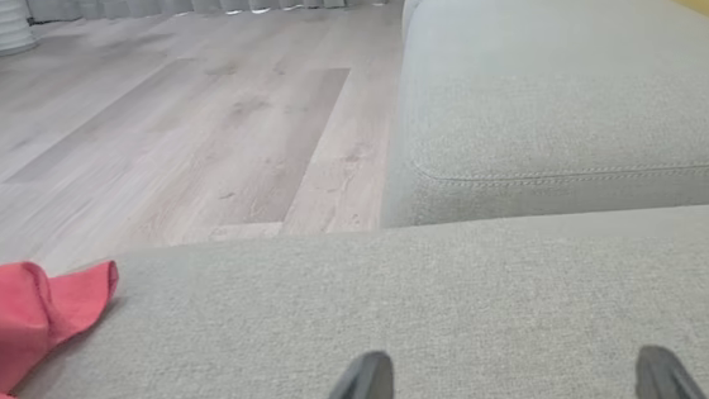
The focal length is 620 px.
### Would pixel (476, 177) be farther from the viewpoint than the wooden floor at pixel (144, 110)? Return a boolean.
False

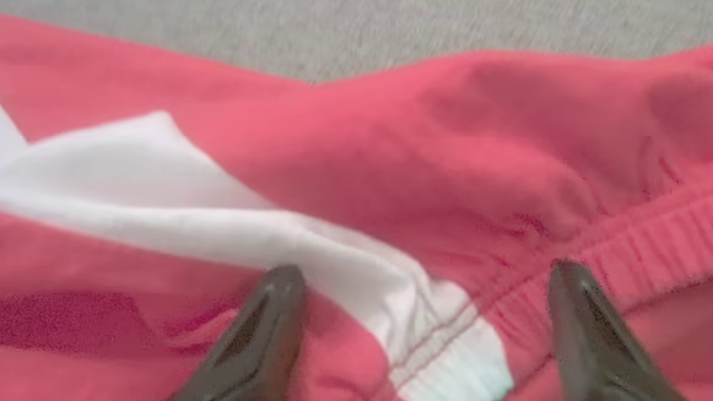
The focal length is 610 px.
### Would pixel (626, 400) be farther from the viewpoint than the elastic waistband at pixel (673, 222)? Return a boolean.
False

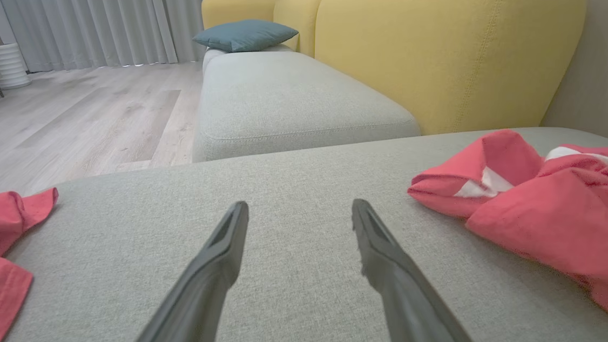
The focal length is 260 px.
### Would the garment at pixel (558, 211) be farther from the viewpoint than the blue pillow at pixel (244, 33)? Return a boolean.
False

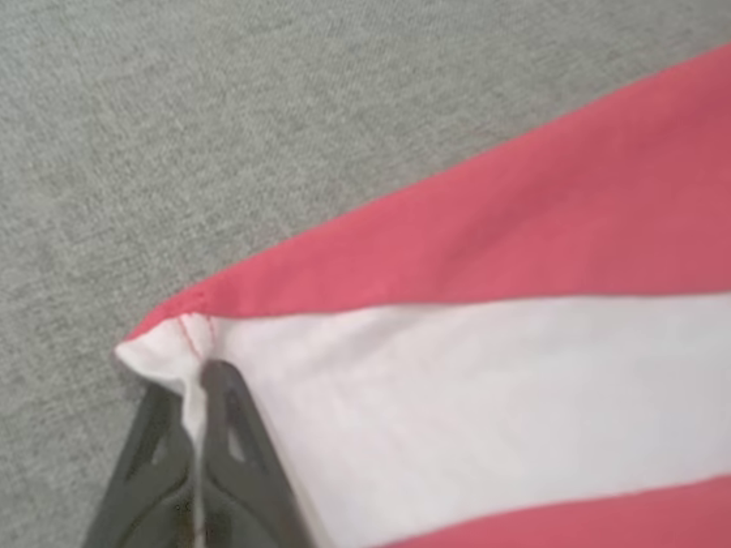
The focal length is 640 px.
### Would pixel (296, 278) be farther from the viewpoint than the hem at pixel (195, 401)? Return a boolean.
True

